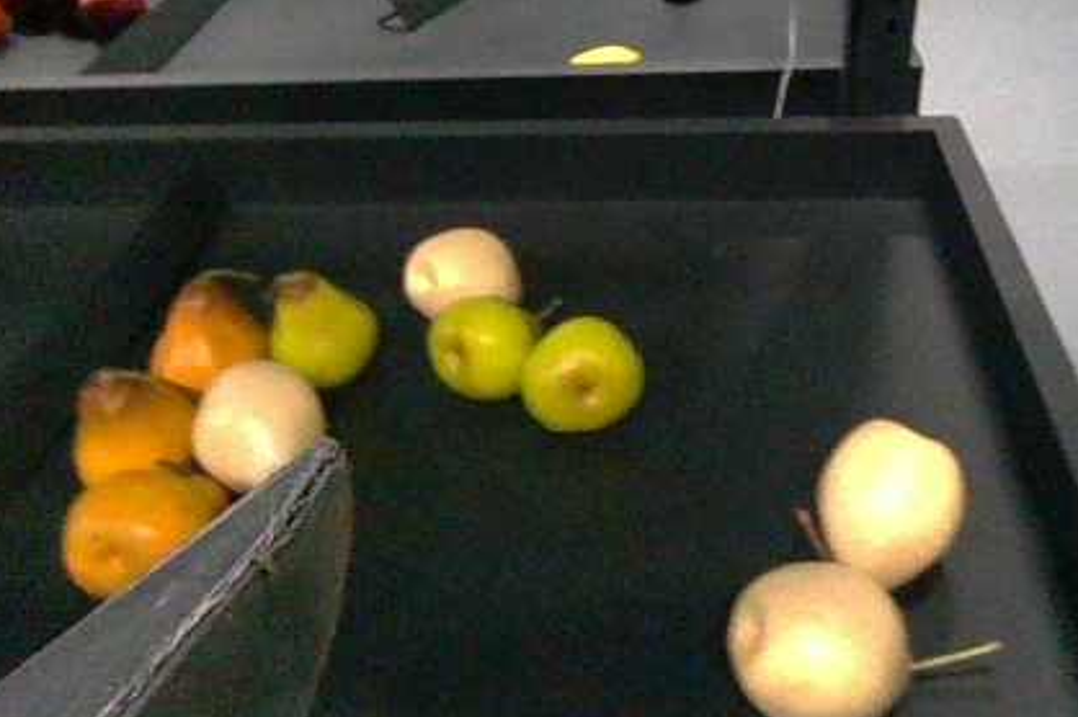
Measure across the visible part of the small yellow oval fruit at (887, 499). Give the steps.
Real size: about 7.6 cm
Edges: (825, 463), (952, 537)
Apparent size = sqrt((952 - 825)^2 + (537 - 463)^2) = 147 px
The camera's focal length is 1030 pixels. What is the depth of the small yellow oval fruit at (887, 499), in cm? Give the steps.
Distance from the camera = focal length * real size / apparent size = 1030 * 7.6 / 147 = 53.3 cm
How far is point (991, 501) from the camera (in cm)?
60.2
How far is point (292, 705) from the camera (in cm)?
8.9
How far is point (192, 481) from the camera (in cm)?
59.3
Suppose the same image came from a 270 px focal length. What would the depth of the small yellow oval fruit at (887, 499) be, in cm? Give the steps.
Distance from the camera = focal length * real size / apparent size = 270 * 7.6 / 147 = 14.0 cm
